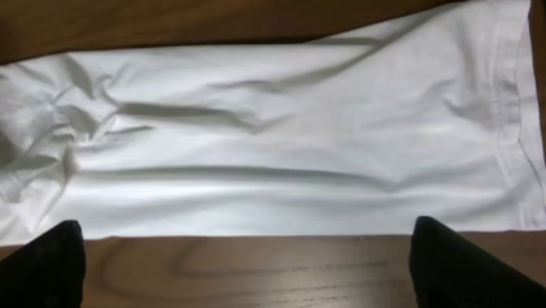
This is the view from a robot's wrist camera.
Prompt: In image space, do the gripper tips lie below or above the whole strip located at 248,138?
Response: below

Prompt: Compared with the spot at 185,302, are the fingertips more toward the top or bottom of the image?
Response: top

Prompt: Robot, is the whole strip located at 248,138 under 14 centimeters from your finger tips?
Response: no

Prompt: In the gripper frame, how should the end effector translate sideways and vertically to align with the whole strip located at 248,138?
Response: 0.2 centimeters right, 12.6 centimeters down

